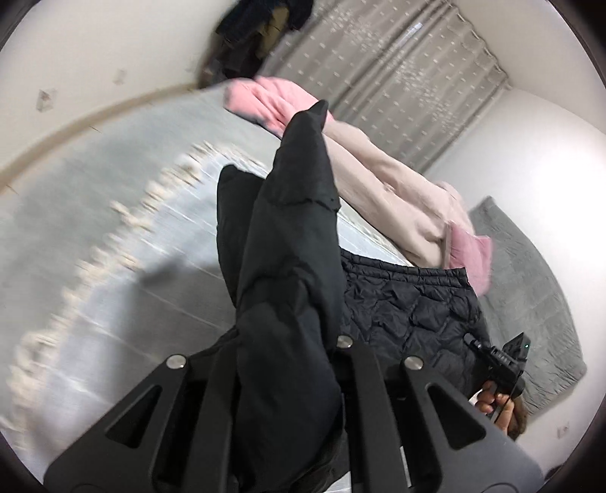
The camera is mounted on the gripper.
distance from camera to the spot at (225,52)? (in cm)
Estimated at 136.7 cm.
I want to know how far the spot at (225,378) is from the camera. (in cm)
About 6.4 cm from the camera.
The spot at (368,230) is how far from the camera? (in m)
The camera is 0.772 m from the spot at (368,230).
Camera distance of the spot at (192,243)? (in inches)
About 12.3 in from the camera.
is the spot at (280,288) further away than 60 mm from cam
Yes.
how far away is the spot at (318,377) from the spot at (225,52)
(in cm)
Somewhere around 212.3 cm.
